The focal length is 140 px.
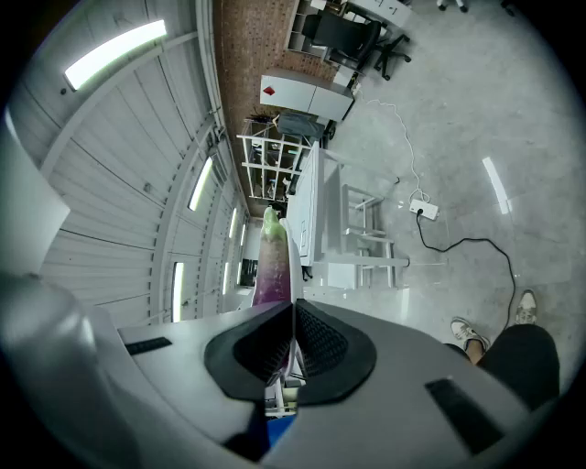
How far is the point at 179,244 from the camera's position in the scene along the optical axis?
7.091 ft

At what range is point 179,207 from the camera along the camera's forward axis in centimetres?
198.1

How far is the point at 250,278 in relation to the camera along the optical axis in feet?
11.97

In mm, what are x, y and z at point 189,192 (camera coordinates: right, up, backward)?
(-1999, 793, -2169)

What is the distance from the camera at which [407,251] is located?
82.3 centimetres

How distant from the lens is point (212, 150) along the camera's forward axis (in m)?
2.43

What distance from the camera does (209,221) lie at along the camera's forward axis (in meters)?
3.18

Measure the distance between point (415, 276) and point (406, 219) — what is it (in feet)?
1.39

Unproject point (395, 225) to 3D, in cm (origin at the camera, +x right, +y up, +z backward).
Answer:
(80.9, 7.5, -98.7)

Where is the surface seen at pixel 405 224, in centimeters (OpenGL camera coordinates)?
(83.0, 7.7, -89.1)

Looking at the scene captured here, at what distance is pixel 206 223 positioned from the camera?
3131 millimetres

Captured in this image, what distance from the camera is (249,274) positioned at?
365.9 centimetres

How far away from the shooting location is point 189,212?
2.35 metres
